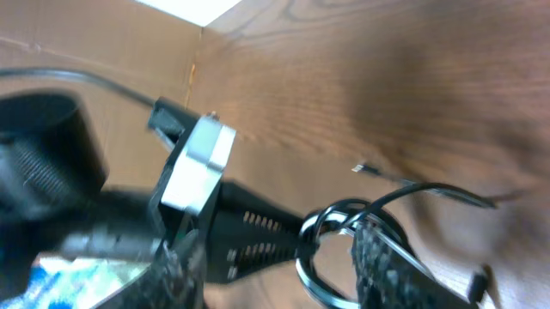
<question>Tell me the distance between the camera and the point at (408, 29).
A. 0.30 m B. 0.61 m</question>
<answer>A. 0.30 m</answer>
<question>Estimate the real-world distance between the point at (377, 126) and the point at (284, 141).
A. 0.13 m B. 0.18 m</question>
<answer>B. 0.18 m</answer>
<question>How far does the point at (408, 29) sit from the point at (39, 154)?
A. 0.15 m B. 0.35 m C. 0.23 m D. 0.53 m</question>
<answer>B. 0.35 m</answer>
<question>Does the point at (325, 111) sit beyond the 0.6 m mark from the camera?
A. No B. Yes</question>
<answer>A. No</answer>
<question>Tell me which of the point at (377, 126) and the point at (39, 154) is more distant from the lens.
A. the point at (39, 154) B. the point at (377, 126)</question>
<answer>B. the point at (377, 126)</answer>
